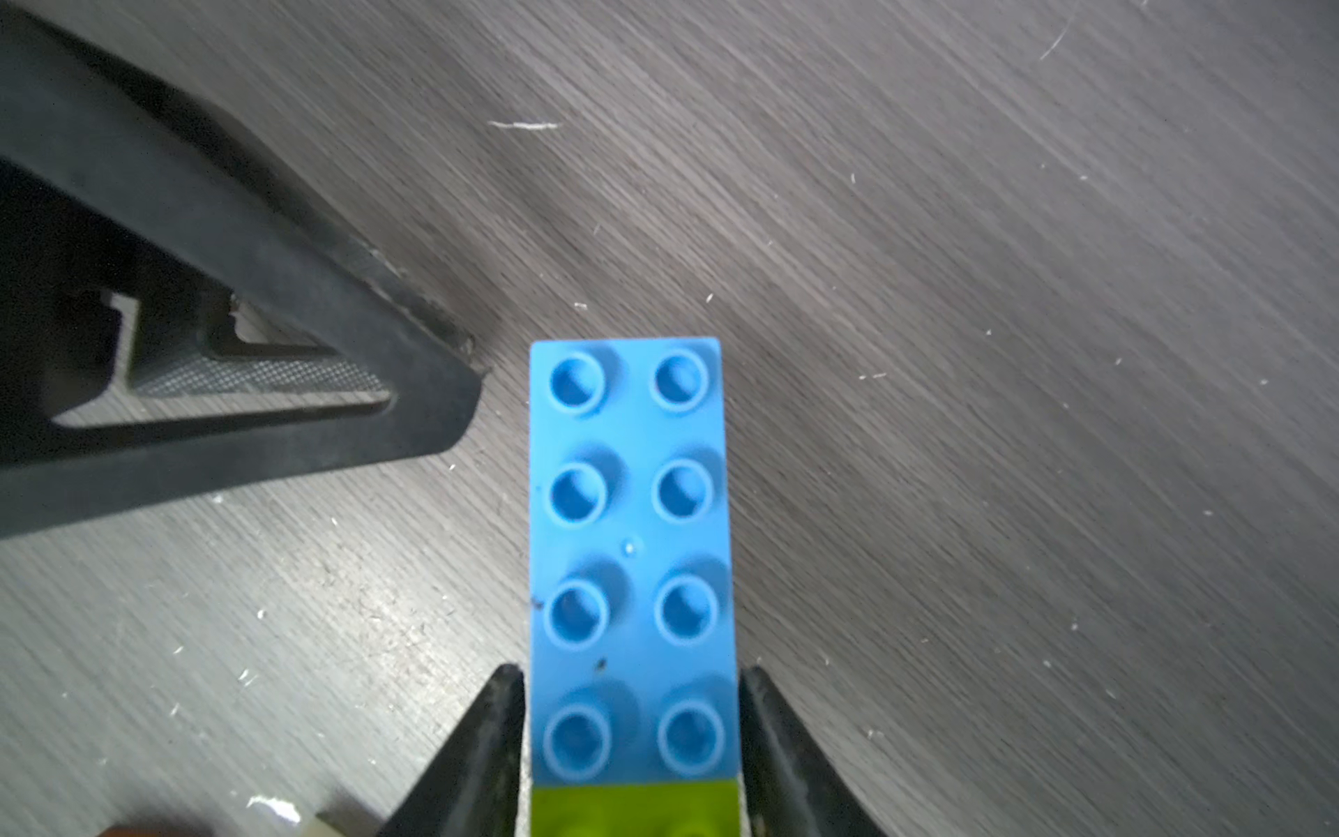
<question>Give an estimate of the distance between the lime green brick at <681, 809> and the blue brick at <634, 704>. [inches] Just the number.</question>
<answer>0.6</answer>
<question>Do you know how wide the blue brick at <634, 704> is? [inches] Just the number.</question>
<answer>1.3</answer>
<question>What's the depth to the lime green brick at <681, 809>? [inches] Just the number.</question>
<answer>2.8</answer>
